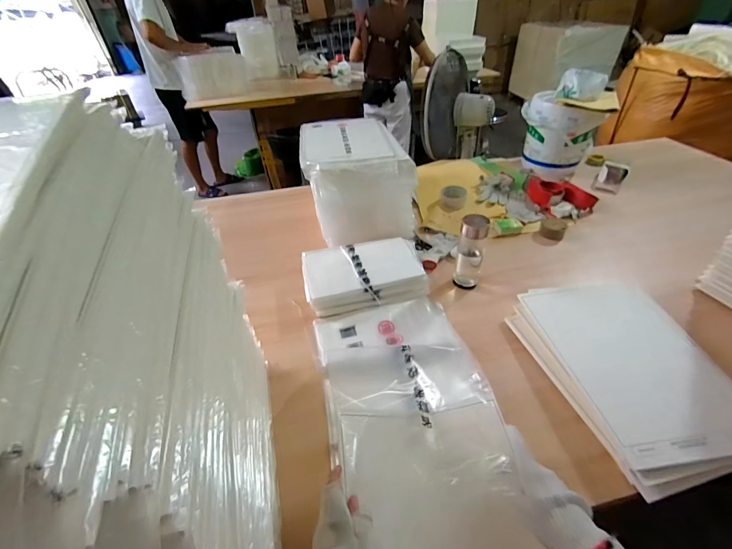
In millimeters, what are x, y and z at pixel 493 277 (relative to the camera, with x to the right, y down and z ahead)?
(395, 8, 1047)

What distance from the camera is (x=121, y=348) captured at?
0.195 metres

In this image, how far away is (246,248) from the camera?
1.136 m

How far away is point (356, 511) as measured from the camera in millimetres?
412

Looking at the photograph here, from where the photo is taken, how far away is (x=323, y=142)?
42.27 inches

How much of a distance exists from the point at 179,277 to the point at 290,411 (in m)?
0.421

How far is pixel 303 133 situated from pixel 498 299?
838mm

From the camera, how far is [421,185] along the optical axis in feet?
3.984

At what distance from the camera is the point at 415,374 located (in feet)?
1.944

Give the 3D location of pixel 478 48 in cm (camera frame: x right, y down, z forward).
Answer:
(79.7, -159.5, 239.6)

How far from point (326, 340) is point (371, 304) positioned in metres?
0.138

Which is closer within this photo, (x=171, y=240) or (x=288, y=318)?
(x=171, y=240)

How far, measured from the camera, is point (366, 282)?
82.6cm

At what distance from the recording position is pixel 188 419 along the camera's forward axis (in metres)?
0.264

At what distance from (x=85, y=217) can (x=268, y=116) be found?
2647mm

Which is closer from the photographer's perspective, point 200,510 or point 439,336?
point 200,510

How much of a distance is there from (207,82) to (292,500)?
8.861 ft

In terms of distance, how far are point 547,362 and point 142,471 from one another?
694 millimetres

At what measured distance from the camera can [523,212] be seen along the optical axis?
3.667ft

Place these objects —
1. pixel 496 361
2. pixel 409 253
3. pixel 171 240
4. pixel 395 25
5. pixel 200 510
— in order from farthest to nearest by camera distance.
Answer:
1. pixel 395 25
2. pixel 409 253
3. pixel 496 361
4. pixel 171 240
5. pixel 200 510

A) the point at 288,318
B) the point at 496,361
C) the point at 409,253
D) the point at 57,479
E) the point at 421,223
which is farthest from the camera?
the point at 421,223

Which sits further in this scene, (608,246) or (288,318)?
(608,246)

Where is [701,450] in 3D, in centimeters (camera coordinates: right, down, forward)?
(50.3, 26.4, 50.9)
